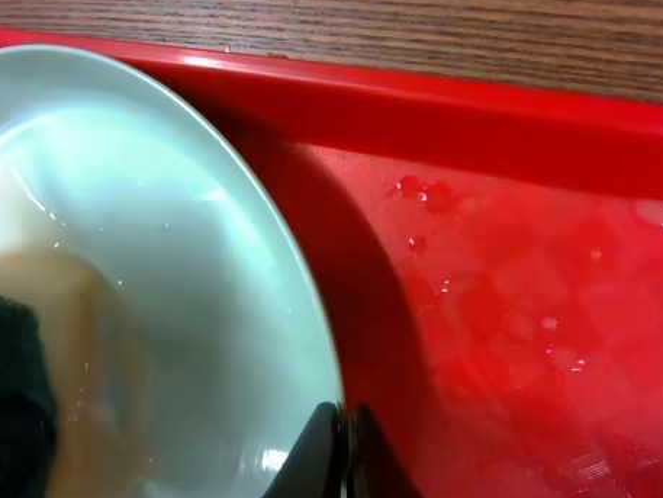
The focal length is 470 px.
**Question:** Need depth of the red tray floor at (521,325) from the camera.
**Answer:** Roughly 0.101 m

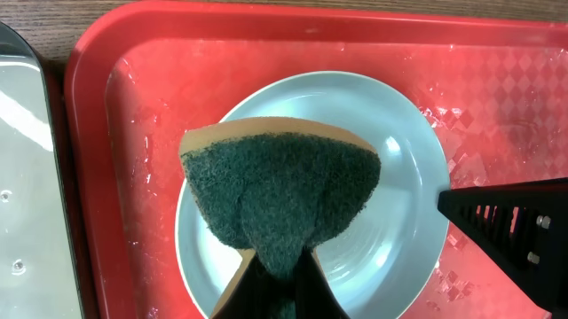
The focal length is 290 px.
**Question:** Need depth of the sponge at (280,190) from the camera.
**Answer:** Roughly 0.078 m

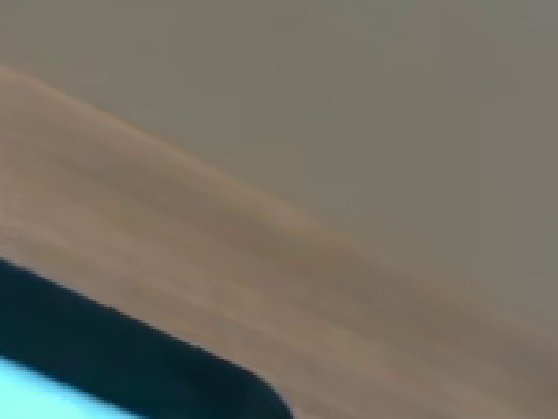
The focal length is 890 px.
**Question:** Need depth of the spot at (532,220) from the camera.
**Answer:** Roughly 0.664 m

